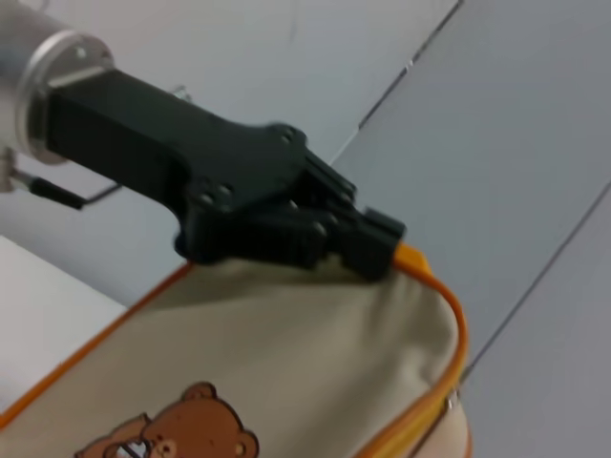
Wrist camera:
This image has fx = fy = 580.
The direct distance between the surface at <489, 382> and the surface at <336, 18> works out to 526 millimetres.
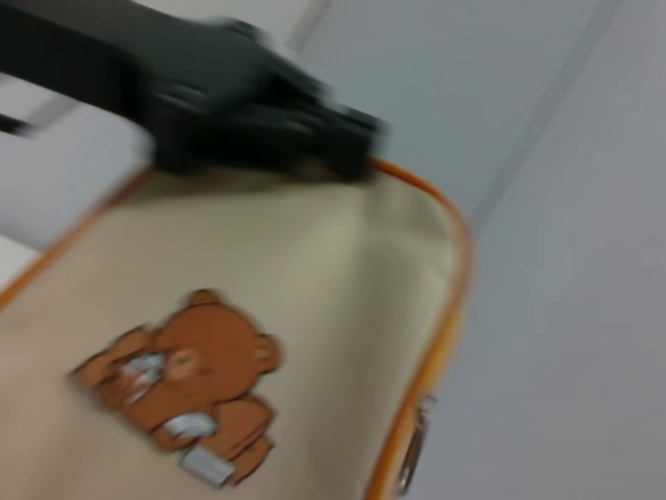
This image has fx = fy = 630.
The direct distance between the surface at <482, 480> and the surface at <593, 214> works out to 234 millimetres.
